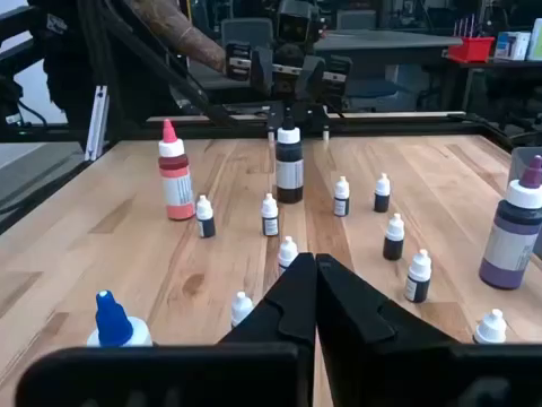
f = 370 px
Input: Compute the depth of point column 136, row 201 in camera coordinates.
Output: Approx. 0.498 m.
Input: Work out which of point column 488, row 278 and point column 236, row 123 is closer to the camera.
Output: Point column 488, row 278.
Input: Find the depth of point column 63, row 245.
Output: Approx. 0.406 m.
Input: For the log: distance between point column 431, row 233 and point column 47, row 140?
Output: Approx. 0.752 m.
